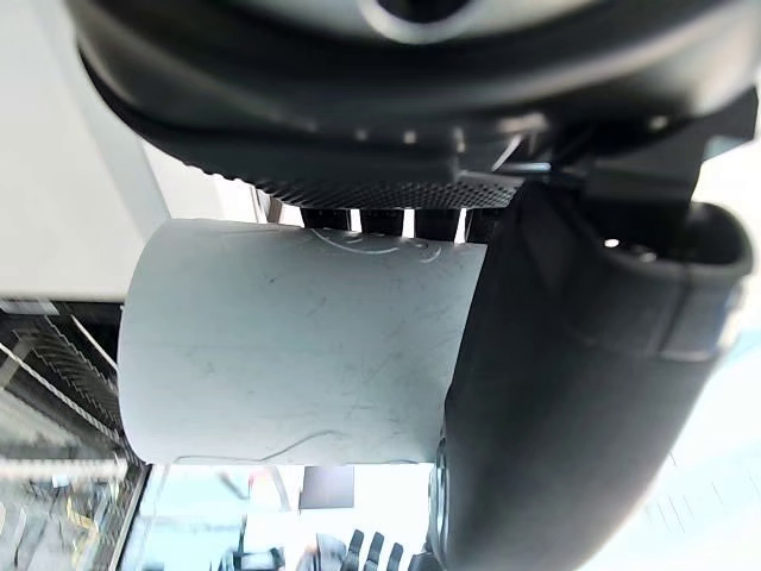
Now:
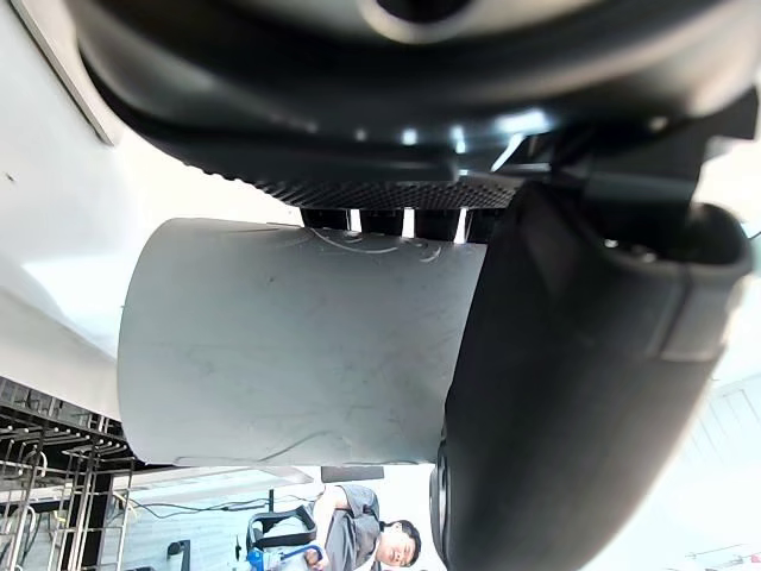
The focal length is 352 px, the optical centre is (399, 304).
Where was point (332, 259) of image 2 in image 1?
moved
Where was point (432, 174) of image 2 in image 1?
on the gripper
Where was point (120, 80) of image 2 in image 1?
on the gripper
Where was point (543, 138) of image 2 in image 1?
on the gripper
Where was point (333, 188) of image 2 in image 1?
on the gripper
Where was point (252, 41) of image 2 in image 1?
on the gripper
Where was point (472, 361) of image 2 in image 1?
on the gripper
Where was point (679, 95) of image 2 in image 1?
on the gripper
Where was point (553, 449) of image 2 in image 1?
on the gripper
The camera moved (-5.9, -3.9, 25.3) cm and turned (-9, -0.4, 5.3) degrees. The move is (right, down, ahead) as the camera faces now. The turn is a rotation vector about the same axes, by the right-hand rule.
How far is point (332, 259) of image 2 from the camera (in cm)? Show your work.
Match in image 1: it moved, so can't triangulate
Estimated depth ≈ 8.8 cm
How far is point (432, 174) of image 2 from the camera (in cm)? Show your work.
Match in image 1: it moves with the camera, so can't triangulate
Estimated depth ≈ 5.3 cm
